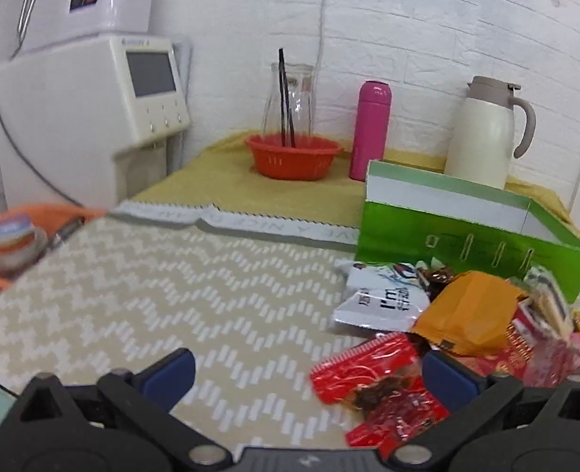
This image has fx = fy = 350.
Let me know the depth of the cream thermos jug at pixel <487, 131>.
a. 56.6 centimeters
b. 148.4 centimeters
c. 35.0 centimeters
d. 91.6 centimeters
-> a
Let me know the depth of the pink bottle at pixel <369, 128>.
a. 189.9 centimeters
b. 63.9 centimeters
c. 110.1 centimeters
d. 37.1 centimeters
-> b
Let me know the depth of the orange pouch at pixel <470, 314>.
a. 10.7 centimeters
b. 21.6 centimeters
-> b
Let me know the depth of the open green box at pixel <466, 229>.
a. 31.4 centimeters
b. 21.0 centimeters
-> a
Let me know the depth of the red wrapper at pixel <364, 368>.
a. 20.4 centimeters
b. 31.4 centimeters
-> a
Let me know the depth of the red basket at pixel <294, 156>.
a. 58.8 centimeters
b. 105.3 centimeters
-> a
